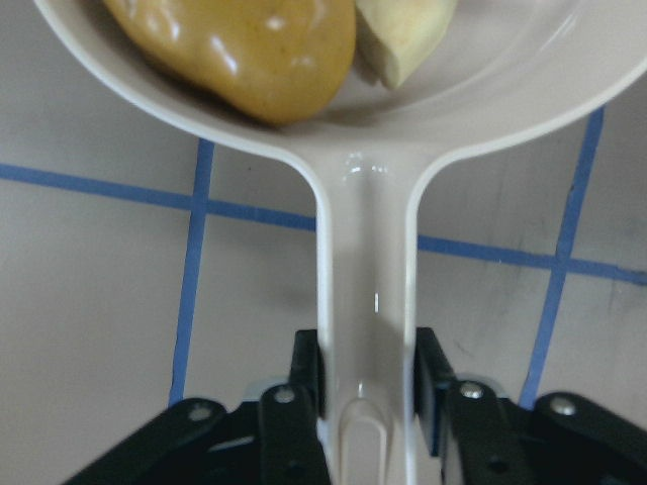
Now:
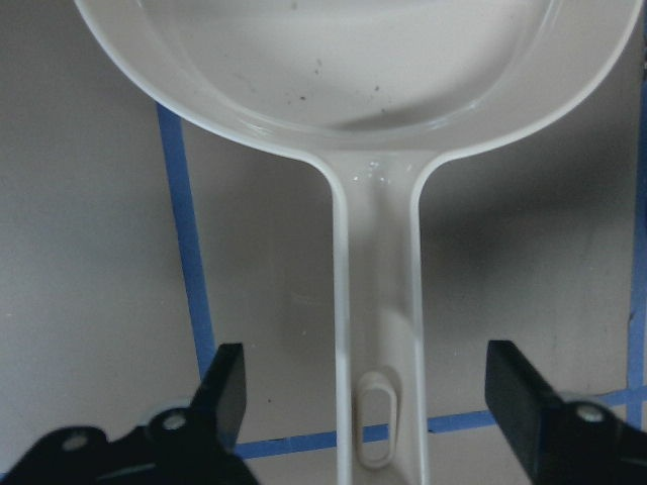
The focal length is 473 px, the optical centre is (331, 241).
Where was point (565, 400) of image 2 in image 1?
on the gripper
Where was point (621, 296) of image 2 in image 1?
[566, 166]
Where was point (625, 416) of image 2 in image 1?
[548, 281]
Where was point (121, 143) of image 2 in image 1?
out of view
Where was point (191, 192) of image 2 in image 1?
out of view
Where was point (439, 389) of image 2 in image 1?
hidden
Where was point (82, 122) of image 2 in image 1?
out of view
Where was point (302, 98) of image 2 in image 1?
out of view
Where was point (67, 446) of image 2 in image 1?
on the gripper
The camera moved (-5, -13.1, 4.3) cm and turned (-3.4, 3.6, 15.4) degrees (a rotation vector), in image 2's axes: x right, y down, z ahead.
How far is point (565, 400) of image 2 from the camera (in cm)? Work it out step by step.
Match in image 1: it moves with the camera, so can't triangulate
Depth by eye ≈ 11.2 cm
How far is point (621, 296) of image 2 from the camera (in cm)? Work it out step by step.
Match in image 1: (566, 166)
Lens distortion: small
Corrected for the turn = (566, 166) rotated by (3.4, -3.6, -15.4) degrees = (502, 84)
Parallax in y = 84 - 296 = -212 px
Pixels from centre = 84 - 241 = -157 px
Depth = (focal length · move down - pixels from centre · move ahead) / parallax = (473 · (-13.1) - (-157) · 4.3) / (-212) = (-6196.3 - (-675.1)) / (-212) = -5521.2 / (-212) = 26.0 cm
